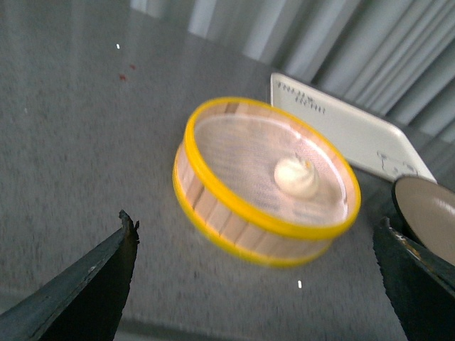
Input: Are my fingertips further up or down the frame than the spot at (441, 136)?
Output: down
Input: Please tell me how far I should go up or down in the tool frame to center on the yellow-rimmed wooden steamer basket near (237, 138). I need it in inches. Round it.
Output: down 3
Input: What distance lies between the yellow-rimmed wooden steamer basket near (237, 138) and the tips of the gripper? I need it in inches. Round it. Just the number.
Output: 11
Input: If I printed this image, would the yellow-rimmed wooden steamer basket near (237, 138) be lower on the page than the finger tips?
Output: no
